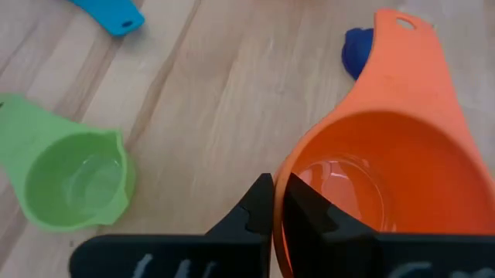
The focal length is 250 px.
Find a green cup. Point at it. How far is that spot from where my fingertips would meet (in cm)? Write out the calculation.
Where the fingertips would meet: at (273, 182), depth ~ 10.9 cm
Green cup: at (73, 181), depth ~ 16.2 cm
Ahead = object depth - fingertip depth = 16.2 - 10.9 = 5.3 cm
Right of the fingertips ~ -12.5 cm
Down from the fingertips ~ 0.9 cm
Distance = sqrt(ahead**2 + right**2 + down**2) = sqrt(5.3**2 + (-12.5)**2 + 0.9**2) = 13.6 cm
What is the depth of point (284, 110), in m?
0.203
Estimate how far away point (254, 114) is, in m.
0.199
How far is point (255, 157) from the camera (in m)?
0.189
